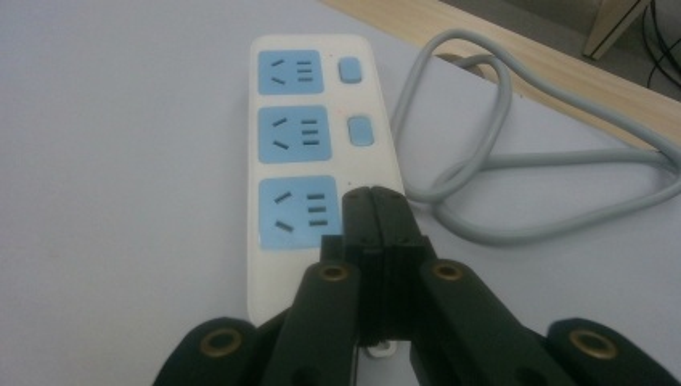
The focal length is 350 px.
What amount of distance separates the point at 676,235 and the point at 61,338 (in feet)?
1.03

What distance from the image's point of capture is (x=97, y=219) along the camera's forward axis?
17.3 cm

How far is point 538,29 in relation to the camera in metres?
1.42

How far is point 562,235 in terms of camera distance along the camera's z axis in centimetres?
19.0

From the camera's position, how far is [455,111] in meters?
0.23

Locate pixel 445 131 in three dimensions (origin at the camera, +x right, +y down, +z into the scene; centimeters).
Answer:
(6.6, -3.9, 21.9)

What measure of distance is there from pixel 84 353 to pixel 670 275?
28.8 centimetres

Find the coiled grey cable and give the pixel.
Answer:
(490, 151)

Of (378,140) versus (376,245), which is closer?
(376,245)

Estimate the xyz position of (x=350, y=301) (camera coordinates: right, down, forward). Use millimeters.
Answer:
(2, 20, 63)

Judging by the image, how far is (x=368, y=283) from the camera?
0.08m

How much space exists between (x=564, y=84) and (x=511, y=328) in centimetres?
29.8

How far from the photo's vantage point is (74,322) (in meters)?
0.15

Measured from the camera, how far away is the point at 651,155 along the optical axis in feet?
0.71

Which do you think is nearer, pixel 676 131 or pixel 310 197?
pixel 310 197

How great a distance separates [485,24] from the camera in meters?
0.31

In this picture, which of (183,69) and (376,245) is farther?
(183,69)

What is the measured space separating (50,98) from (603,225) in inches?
12.95
